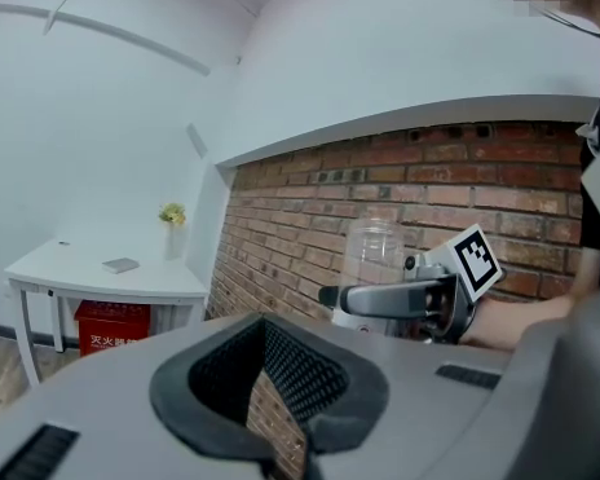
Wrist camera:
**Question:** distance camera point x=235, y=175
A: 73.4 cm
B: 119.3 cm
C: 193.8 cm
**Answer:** B

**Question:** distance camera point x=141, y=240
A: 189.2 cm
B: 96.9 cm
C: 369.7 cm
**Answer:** B

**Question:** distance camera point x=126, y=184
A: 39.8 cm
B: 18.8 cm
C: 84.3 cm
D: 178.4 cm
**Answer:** C

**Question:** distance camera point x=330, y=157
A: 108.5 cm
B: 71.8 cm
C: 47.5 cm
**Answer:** B

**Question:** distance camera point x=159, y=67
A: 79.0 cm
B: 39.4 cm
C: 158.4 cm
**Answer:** A

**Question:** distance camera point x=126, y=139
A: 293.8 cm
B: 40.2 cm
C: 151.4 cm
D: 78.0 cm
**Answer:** D

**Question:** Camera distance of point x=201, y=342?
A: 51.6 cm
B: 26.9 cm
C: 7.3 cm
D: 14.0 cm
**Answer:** C

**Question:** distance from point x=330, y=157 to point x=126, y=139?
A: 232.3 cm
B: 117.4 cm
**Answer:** B

